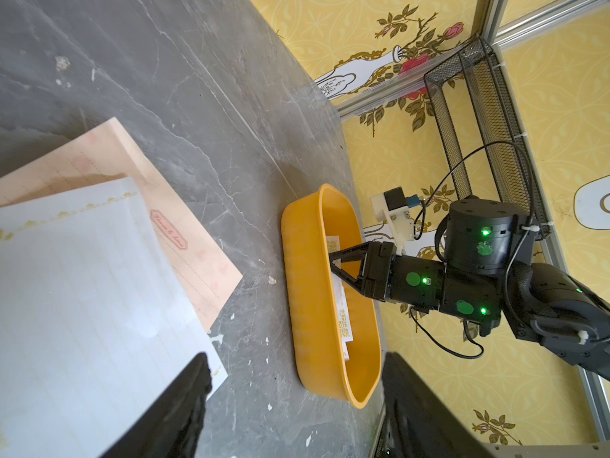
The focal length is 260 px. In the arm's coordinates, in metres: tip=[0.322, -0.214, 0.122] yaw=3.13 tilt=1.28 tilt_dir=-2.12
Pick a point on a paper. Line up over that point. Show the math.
Paper: at (64, 329)
Where the gripper would land: (137, 368)
Gap right in the image ≈ -0.037 m
Gap up in the image ≈ 0.016 m
Image right, in the arm's axes = (cos(yaw), sin(yaw)) = (cos(3.13), sin(3.13)) = (-1.000, 0.012)
Image up, in the arm's axes = (-sin(yaw), cos(yaw)) = (-0.012, -1.000)
Move = gap right · image right + gap up · image up = -0.037 · (-1.000, 0.012) + 0.016 · (-0.012, -1.000) = (0.037, -0.016) m
New position = tip + move = (0.322, -0.214) + (0.037, -0.016) = (0.359, -0.230) m
Length of the move = √(0.037² + (-0.016)²) = 0.040 m
Lined up already (within 0.02 m)? 0.040 ≥ 0.02, so no
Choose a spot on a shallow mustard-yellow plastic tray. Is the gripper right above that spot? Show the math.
Shallow mustard-yellow plastic tray: at (318, 337)
Where the gripper would land: (137, 368)
Gap right in the image ≈ 0.170 m
Gap up in the image ≈ 0.027 m
Image right, in the arm's axes = (cos(yaw), sin(yaw)) = (cos(3.13), sin(3.13)) = (-1.000, 0.012)
Image up, in the arm's axes = (-sin(yaw), cos(yaw)) = (-0.012, -1.000)
Move = gap right · image right + gap up · image up = 0.170 · (-1.000, 0.012) + 0.027 · (-0.012, -1.000) = (-0.170, -0.025) m
New position = tip + move = (0.322, -0.214) + (-0.170, -0.025) = (0.152, -0.239) m
Length of the move = √((-0.170)² + (-0.025)²) = 0.172 m
Lined up (within 0.02 m)? 0.172 ≥ 0.02, so no
